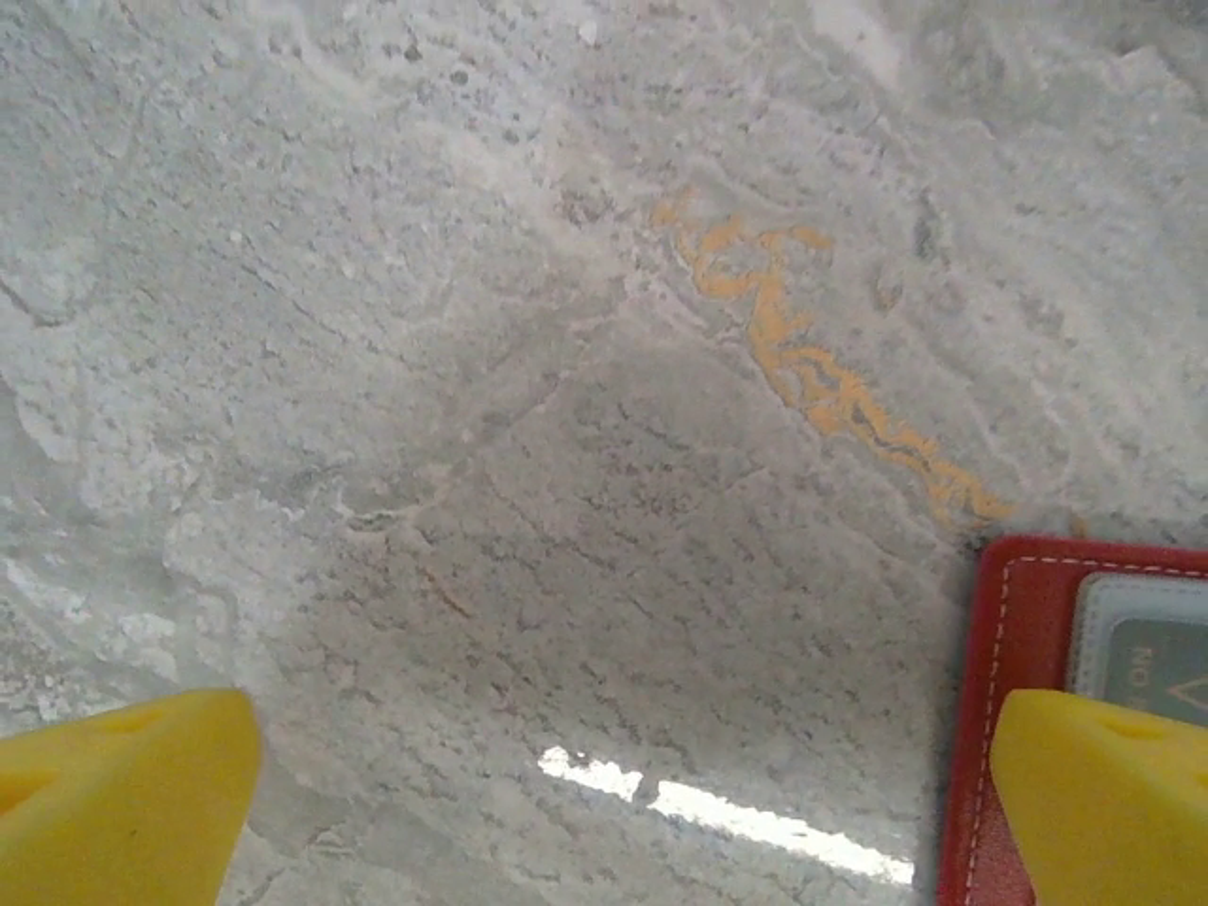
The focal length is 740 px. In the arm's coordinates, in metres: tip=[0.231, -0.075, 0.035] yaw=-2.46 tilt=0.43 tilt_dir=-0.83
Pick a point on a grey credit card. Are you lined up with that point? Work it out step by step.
Grey credit card: pixel (1139, 655)
Going straight down, the gripper lands at: (627, 672)
Gap right in the picture ≈ 0.078 m
Gap up in the picture ≈ 0.004 m
Picture right, in the arm's axes = (cos(yaw), sin(yaw)) = (cos(-2.46), sin(-2.46)) = (-0.777, -0.630)
Picture up, in the arm's axes = (-sin(yaw), cos(yaw)) = (0.630, -0.777)
Move = gap right × picture right + gap up × picture up = 0.078 × (-0.777, -0.630) + 0.004 × (0.630, -0.777) = (-0.058, -0.052) m
Target = tip + move = (0.231, -0.075) + (-0.058, -0.052) = (0.173, -0.127) m
Distance to move = √((-0.058)² + (-0.052)²) = 0.078 m
Lined up (within 0.02 m)? 0.078 ≥ 0.02, so no
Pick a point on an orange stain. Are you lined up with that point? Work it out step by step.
Orange stain: pixel (833, 397)
Going straight down, the gripper lands at: (627, 672)
Gap right in the picture ≈ 0.032 m
Gap up in the picture ≈ 0.042 m
Picture right, in the arm's axes = (cos(yaw), sin(yaw)) = (cos(-2.46), sin(-2.46)) = (-0.777, -0.630)
Picture up, in the arm's axes = (-sin(yaw), cos(yaw)) = (0.630, -0.777)
Move = gap right × picture right + gap up × picture up = 0.032 × (-0.777, -0.630) + 0.042 × (0.630, -0.777) = (0.002, -0.053) m
Target = tip + move = (0.231, -0.075) + (0.002, -0.053) = (0.233, -0.128) m
Distance to move = √(0.002² + (-0.053)²) = 0.053 m
Lined up (within 0.02 m)? 0.053 ≥ 0.02, so no
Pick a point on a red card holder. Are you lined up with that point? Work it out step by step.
Red card holder: pixel (1029, 576)
Going straight down, the gripper lands at: (627, 672)
Gap right in the picture ≈ 0.060 m
Gap up in the picture ≈ 0.016 m
Picture right, in the arm's axes = (cos(yaw), sin(yaw)) = (cos(-2.46), sin(-2.46)) = (-0.777, -0.630)
Picture up, in the arm's axes = (-sin(yaw), cos(yaw)) = (0.630, -0.777)
Move = gap right × picture right + gap up × picture up = 0.060 × (-0.777, -0.630) + 0.016 × (0.630, -0.777) = (-0.037, -0.050) m
Target = tip + move = (0.231, -0.075) + (-0.037, -0.050) = (0.194, -0.125) m
Distance to move = √((-0.037)² + (-0.050)²) = 0.062 m
Lined up (within 0.02 m)? 0.062 ≥ 0.02, so no
